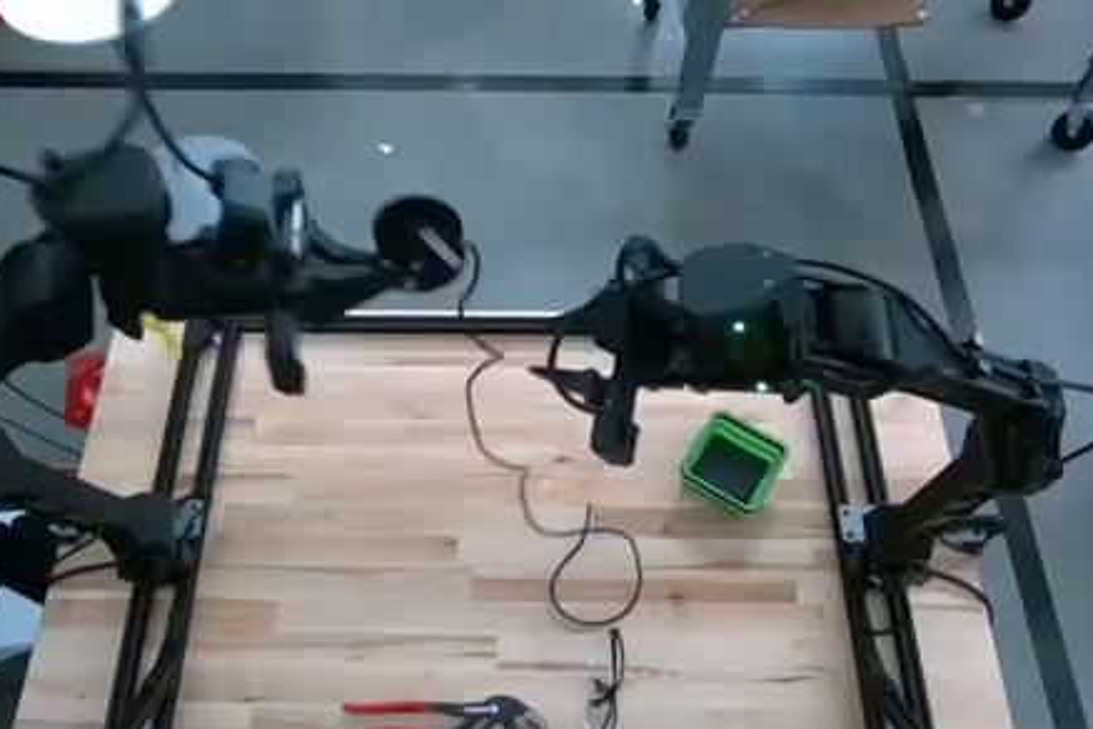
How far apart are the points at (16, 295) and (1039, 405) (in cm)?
73.8
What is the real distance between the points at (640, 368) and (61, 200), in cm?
38.0
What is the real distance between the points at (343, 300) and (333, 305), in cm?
0.8
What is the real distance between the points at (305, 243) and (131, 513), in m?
0.469
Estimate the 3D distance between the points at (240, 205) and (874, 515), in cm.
75.3
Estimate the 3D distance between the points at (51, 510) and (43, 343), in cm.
32.1
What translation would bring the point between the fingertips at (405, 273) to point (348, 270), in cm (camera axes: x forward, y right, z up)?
-2.0, -3.9, -0.3
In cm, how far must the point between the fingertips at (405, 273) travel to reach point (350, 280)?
4.4
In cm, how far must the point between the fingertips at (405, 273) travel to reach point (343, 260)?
4.6
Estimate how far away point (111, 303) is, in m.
0.555
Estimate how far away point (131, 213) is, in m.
0.481
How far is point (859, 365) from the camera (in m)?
0.538
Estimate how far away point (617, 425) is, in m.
0.603
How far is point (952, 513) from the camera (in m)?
0.799
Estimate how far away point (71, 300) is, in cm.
51.5
